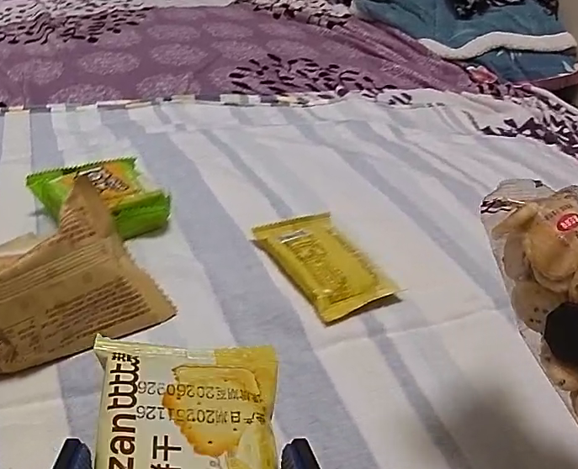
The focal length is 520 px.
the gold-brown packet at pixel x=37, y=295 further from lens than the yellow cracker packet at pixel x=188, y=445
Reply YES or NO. YES
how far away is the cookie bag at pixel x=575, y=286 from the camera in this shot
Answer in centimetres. It's roughly 14.7 centimetres from the lens.
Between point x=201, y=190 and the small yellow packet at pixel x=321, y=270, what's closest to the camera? The small yellow packet at pixel x=321, y=270.
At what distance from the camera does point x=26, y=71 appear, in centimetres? Roughly 67.6 centimetres.
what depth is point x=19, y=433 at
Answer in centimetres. Approximately 17.5 centimetres.
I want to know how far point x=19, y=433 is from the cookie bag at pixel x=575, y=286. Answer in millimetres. roughly 211 millimetres
